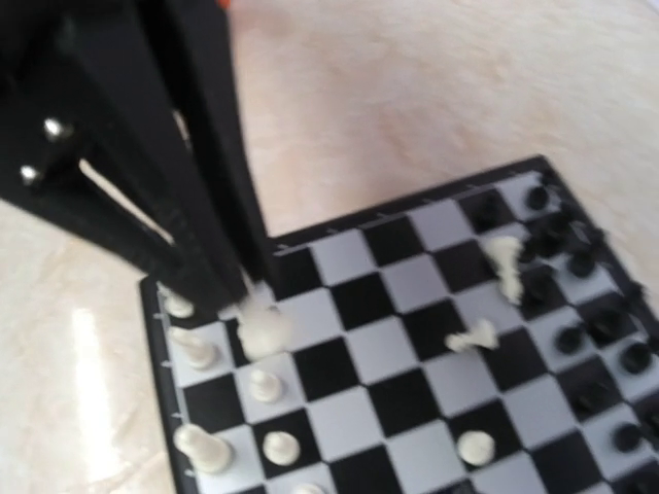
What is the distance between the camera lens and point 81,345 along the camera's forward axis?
1.025 ft

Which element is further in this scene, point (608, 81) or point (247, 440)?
point (608, 81)

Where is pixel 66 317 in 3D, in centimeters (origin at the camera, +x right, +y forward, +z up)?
(-17.0, 32.4, -4.6)

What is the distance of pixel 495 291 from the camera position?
29.3 cm

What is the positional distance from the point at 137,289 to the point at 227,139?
0.749ft

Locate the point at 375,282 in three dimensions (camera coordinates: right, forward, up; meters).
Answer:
(0.029, 0.303, -0.020)

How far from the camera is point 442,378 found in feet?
0.88

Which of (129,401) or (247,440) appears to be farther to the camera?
(129,401)

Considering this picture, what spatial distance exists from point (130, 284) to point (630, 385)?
1.010 ft

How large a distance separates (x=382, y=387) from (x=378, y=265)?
75mm

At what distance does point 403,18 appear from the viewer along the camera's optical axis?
0.47 m

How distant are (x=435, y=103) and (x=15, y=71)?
34.9 centimetres

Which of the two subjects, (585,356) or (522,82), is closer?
(585,356)

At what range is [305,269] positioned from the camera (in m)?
0.31

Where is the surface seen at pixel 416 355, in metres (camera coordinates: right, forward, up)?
(0.049, 0.277, -0.058)

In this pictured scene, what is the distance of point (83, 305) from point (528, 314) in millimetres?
277

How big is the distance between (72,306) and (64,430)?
8.4cm

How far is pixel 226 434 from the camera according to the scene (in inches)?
10.29

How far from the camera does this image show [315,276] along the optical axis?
1.013 feet

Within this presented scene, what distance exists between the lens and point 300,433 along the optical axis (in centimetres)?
25.9

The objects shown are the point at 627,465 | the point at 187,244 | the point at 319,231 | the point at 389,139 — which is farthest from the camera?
the point at 389,139

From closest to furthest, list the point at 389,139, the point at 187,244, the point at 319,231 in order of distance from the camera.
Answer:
the point at 187,244, the point at 319,231, the point at 389,139

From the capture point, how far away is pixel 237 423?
0.867 feet
